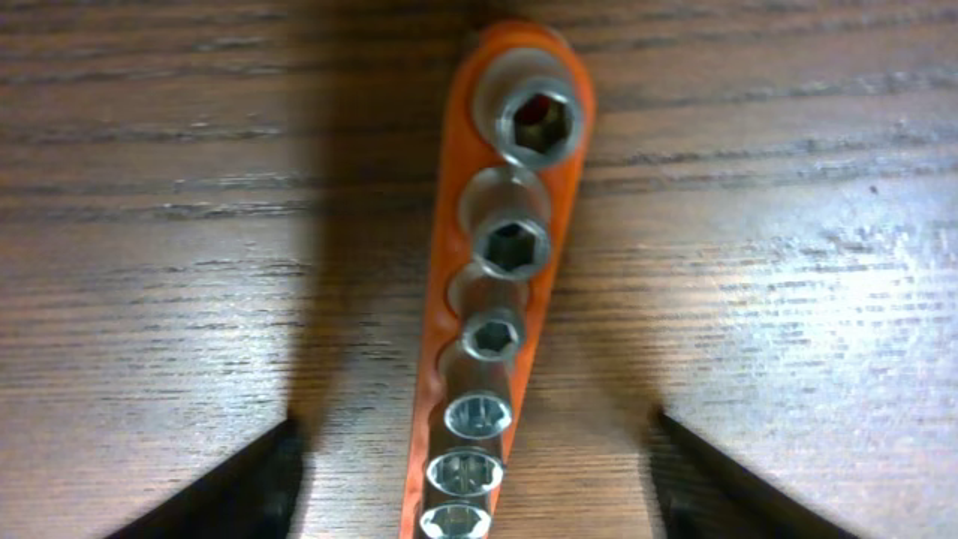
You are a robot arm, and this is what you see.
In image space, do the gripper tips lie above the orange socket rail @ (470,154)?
No.
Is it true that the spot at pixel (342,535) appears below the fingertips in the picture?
Yes.
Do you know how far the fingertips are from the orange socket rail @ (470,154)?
I estimate 6.3 cm.
